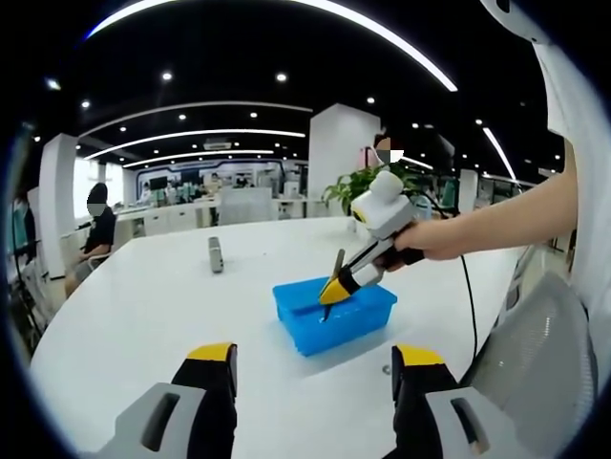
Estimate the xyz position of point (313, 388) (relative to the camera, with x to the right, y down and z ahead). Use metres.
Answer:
(-0.004, 0.162, 0.194)

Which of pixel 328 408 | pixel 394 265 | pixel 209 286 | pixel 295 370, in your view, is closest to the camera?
pixel 328 408

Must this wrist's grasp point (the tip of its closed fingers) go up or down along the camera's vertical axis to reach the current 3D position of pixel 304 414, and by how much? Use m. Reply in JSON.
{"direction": "down", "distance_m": 0.114}

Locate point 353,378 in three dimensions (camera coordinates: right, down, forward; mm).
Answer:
(45, 158, 208)

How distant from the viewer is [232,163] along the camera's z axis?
14.865 ft

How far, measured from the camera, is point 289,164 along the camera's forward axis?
4918mm

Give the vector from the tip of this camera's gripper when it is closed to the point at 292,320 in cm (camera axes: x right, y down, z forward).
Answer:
(-3.4, 3.0, 12.3)

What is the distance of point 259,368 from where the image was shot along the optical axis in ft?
0.713

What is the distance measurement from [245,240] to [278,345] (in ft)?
1.930

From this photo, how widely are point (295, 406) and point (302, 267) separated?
0.391 meters

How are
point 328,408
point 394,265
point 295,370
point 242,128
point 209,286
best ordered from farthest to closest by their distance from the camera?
point 242,128 → point 209,286 → point 394,265 → point 295,370 → point 328,408

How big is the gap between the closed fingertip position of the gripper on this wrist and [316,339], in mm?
135

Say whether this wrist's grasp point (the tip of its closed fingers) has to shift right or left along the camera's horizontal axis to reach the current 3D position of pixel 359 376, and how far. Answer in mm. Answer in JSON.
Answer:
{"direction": "right", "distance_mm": 49}

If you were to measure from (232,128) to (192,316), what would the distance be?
486.1cm

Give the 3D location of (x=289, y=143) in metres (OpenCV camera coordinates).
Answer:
(-0.711, -2.727, 4.697)

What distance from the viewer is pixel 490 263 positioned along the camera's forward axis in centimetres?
57.9

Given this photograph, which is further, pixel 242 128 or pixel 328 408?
pixel 242 128

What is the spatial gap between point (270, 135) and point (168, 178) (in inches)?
115.98

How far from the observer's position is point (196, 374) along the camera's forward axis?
64 millimetres

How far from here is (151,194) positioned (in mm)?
3736

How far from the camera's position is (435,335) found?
0.271 meters

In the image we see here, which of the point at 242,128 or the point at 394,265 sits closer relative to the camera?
the point at 394,265

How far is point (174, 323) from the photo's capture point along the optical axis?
27.0 cm

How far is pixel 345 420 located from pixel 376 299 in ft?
0.708

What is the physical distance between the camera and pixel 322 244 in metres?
0.751

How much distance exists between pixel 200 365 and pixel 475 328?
401 mm

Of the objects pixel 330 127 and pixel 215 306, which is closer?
pixel 215 306
